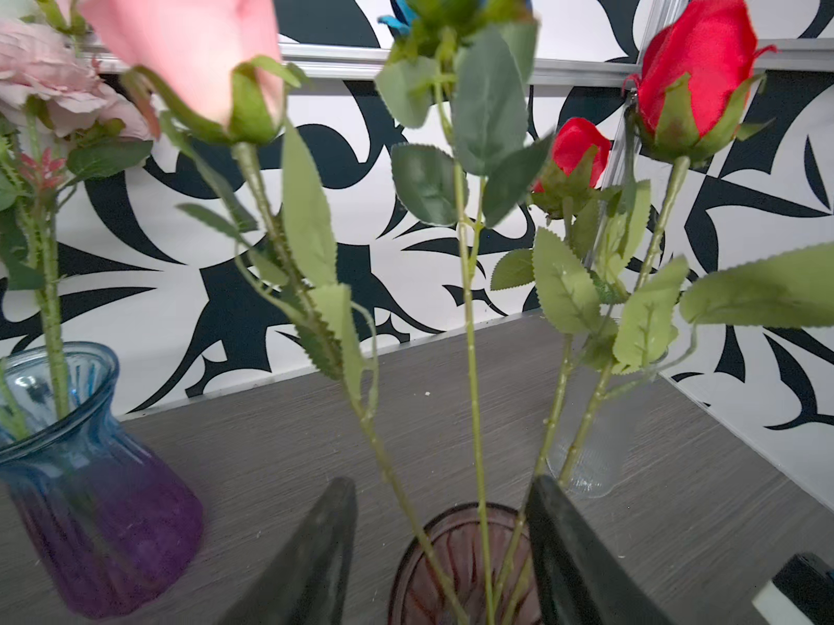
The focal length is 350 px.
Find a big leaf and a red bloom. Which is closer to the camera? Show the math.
Big leaf: pixel (820, 285), depth: about 12.1 cm
Red bloom: pixel (705, 46), depth: about 14.7 cm
Depths: 12.1 < 14.7
Answer: big leaf
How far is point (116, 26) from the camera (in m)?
0.100
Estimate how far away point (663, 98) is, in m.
0.157
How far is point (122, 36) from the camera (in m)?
0.101
